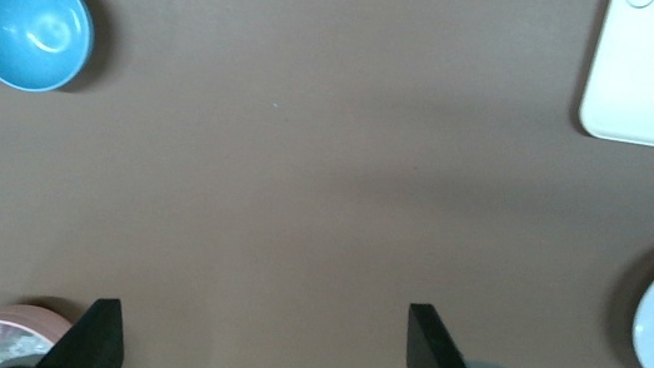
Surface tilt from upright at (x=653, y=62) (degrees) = 89
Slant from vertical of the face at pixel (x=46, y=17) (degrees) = 80
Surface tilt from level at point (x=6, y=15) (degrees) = 41
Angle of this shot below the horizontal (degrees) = 74
